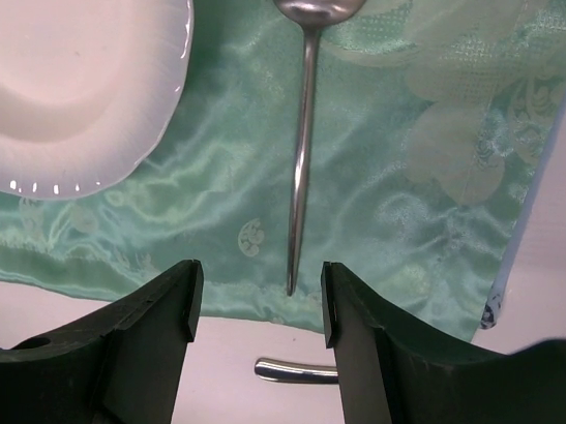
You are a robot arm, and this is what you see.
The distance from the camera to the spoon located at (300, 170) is 23 centimetres.
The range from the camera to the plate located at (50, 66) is 22 centimetres.
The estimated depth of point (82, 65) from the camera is 22 centimetres.
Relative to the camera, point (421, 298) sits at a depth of 25 centimetres.
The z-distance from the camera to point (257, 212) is 24 centimetres.
